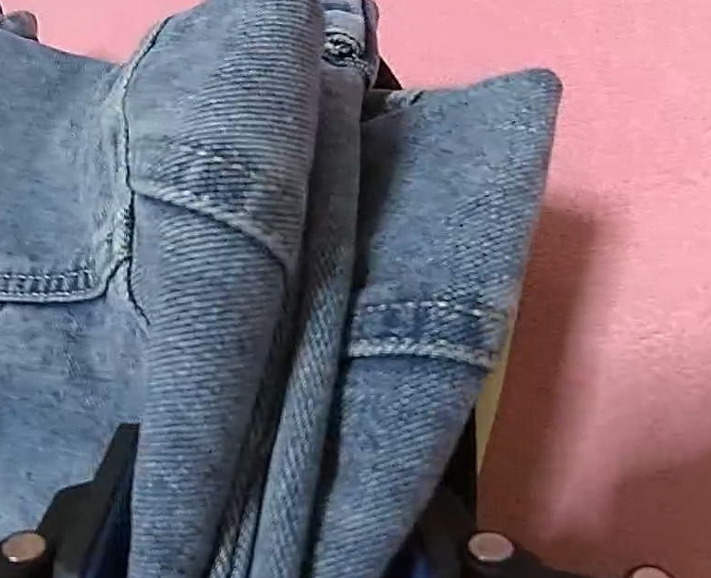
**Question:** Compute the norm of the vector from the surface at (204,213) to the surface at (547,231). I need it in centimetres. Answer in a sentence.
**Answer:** The distance separating the surface at (204,213) and the surface at (547,231) is roughly 11.6 centimetres.

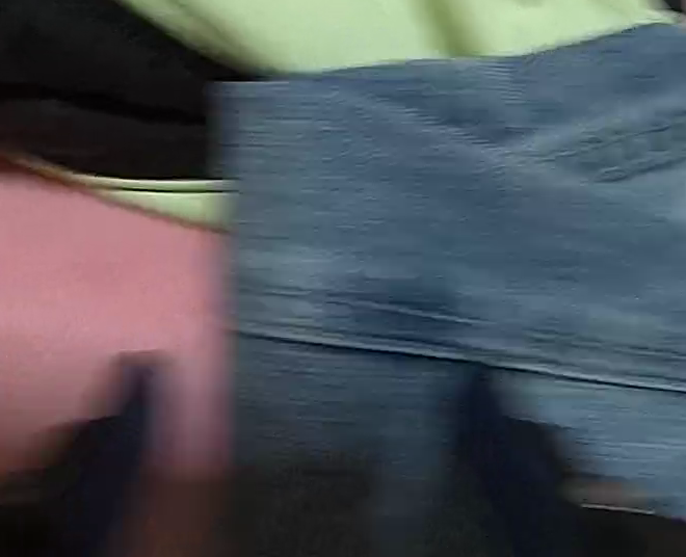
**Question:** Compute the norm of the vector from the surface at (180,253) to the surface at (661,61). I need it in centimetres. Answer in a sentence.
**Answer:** The distance separating the surface at (180,253) and the surface at (661,61) is roughly 11.8 centimetres.

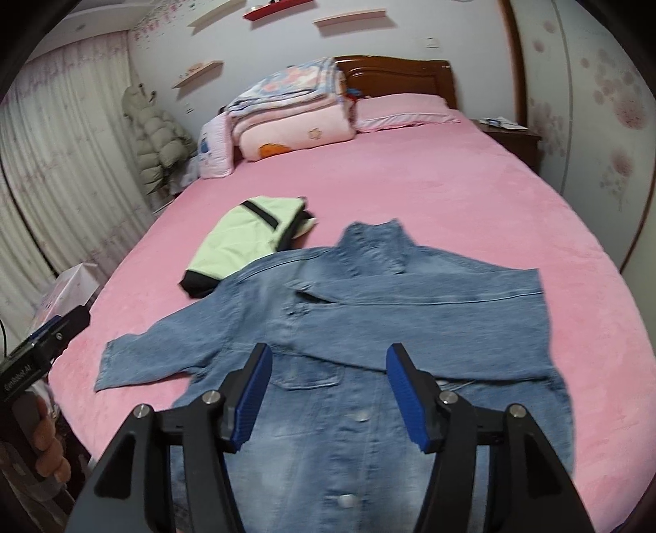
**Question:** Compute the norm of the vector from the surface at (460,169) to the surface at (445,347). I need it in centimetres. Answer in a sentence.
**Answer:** The distance separating the surface at (460,169) and the surface at (445,347) is roughly 66.1 centimetres.

